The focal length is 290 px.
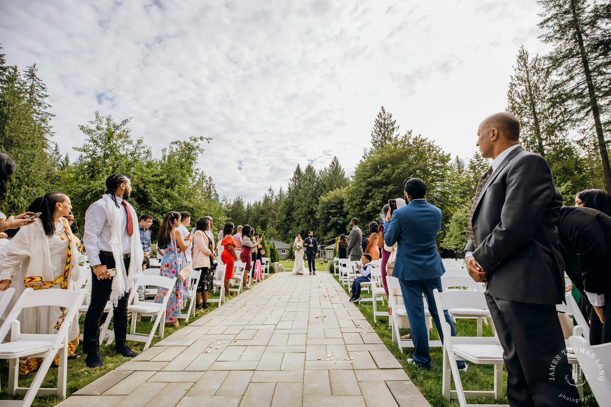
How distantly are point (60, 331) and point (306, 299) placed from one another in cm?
583

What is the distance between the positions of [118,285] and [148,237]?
3990mm

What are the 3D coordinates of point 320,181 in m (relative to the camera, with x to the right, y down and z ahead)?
(2.27, -3.39, 45.56)

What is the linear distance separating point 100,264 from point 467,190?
41997mm

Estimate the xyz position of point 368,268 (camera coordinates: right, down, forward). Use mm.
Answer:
(1445, 1491, 6680)

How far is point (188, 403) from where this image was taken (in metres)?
2.28

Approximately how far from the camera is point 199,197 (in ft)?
59.6

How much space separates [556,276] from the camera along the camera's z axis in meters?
1.46

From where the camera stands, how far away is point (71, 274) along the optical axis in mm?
3221

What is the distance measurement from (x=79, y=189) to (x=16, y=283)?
41.5ft

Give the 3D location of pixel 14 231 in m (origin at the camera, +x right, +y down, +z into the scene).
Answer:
(-4.63, 0.44, 4.63)

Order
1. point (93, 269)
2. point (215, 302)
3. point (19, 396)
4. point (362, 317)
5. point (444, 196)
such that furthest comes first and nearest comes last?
point (444, 196), point (215, 302), point (362, 317), point (93, 269), point (19, 396)

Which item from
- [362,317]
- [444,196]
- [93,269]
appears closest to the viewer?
[93,269]

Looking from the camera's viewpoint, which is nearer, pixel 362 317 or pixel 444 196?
pixel 362 317

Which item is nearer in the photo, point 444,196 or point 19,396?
point 19,396

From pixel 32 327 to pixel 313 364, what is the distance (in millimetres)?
2856

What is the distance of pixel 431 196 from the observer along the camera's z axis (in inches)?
940

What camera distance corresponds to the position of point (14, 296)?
9.56 feet

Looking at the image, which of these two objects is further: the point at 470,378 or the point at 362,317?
the point at 362,317

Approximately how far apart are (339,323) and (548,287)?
3981 millimetres

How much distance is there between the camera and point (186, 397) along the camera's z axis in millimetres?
2385

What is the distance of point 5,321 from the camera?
2131 millimetres

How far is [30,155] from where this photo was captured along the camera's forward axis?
904 inches
